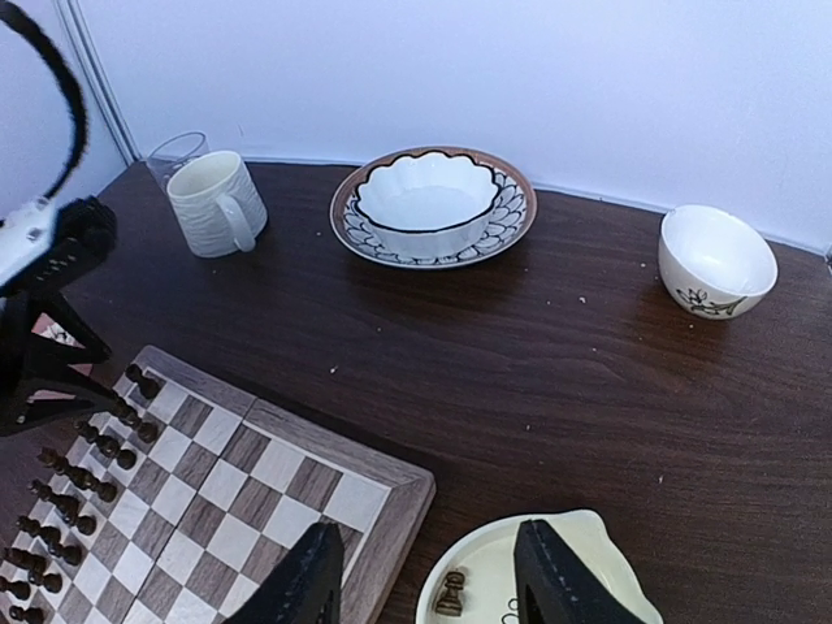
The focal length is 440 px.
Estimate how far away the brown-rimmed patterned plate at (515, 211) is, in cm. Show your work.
True size ≈ 20.4 cm
Opposite edges: (330, 208), (536, 208)
Size in the image = 536 − 330 = 206 px
Distance = focal length × true size ÷ size in the image = 440 × 20.4 ÷ 206 = 43.6 cm
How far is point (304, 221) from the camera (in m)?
0.485
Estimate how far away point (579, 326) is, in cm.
36.1
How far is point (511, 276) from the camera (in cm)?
40.5
